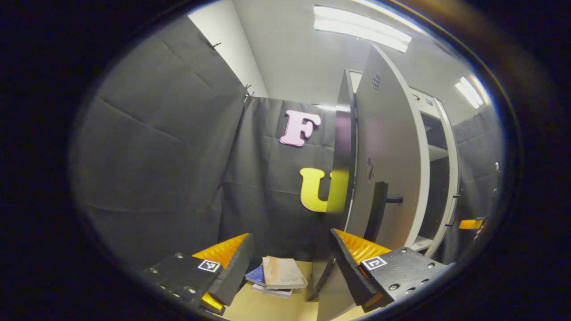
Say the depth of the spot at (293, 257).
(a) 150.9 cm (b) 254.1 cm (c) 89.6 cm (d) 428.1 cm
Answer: (c)
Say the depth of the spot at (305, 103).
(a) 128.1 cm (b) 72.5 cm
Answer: (a)
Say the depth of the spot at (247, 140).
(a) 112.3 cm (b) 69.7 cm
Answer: (a)
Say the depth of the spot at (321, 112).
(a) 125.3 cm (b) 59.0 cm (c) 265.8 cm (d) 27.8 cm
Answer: (a)
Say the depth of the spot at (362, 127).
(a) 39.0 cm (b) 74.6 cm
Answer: (a)
